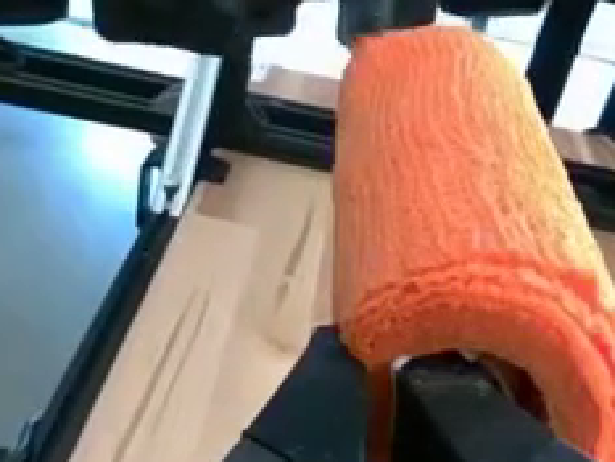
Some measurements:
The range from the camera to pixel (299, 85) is 74.8 cm.
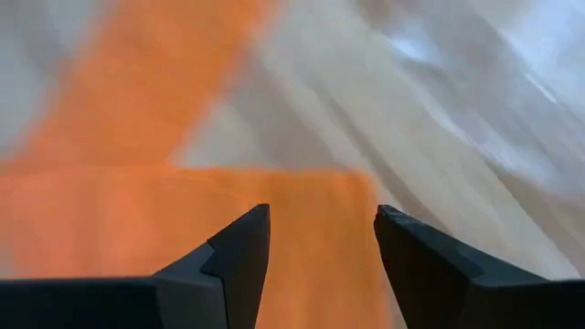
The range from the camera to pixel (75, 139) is 18.5 cm.
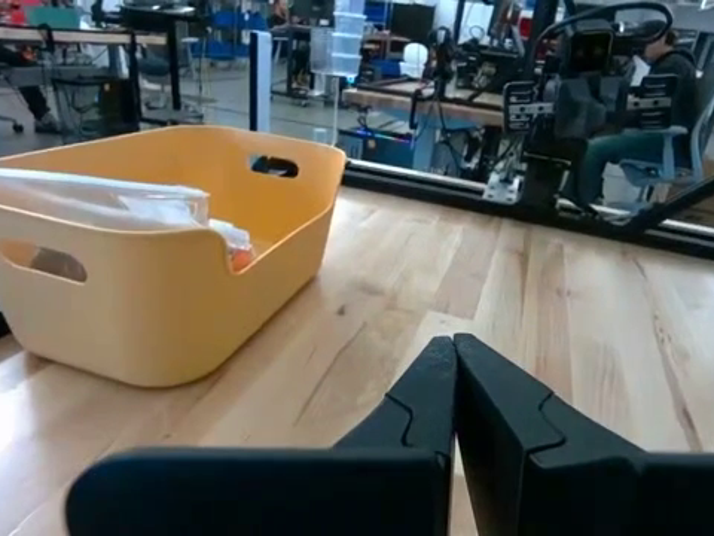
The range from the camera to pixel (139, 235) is 26.6 cm.
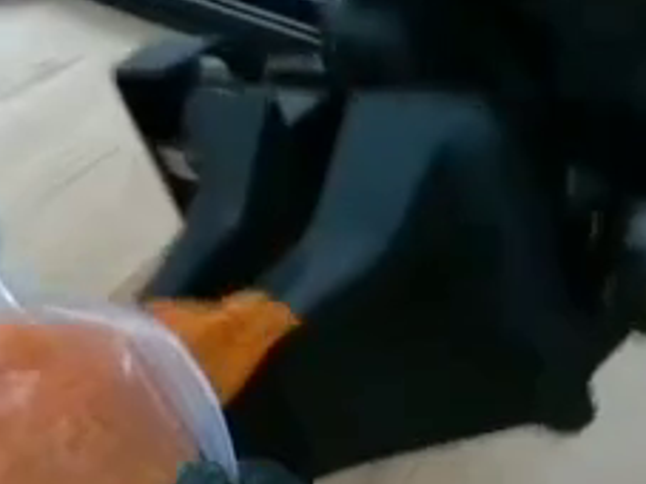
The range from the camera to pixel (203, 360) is 13.2 cm.
